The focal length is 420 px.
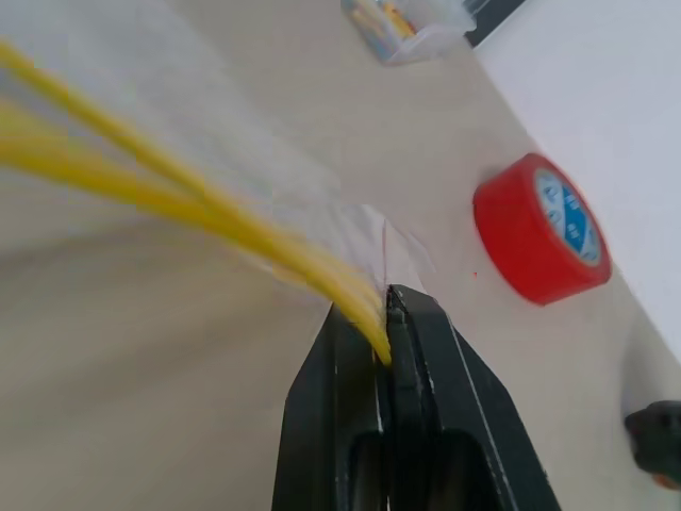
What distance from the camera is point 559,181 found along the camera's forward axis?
0.324 meters

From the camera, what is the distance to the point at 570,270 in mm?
274

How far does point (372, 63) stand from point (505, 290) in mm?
190

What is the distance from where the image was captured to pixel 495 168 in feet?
1.205

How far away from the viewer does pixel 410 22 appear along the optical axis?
0.360 metres

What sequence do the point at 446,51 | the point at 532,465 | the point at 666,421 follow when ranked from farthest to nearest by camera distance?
the point at 446,51
the point at 666,421
the point at 532,465

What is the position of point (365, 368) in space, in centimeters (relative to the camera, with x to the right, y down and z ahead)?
(0.5, 1.8, 6.5)

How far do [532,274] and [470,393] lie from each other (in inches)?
9.95

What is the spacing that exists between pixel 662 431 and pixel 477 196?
20.9cm

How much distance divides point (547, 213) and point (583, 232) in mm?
65

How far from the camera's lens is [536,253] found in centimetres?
27.8

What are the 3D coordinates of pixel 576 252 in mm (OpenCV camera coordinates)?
(167, -2, 288)

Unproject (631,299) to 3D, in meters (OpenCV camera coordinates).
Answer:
(0.318, 0.047, 0.443)

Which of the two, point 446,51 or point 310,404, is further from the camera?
point 446,51

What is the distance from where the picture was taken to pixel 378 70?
1.013 ft

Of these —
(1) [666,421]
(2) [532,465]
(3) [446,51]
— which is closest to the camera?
(2) [532,465]

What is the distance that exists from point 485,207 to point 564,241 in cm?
5.7

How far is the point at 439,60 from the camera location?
15.34 inches

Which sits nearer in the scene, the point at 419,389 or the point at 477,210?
the point at 419,389

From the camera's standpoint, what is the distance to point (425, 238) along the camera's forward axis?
0.257m

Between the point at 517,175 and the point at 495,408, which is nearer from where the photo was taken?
the point at 495,408

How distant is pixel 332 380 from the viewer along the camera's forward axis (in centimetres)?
6.3
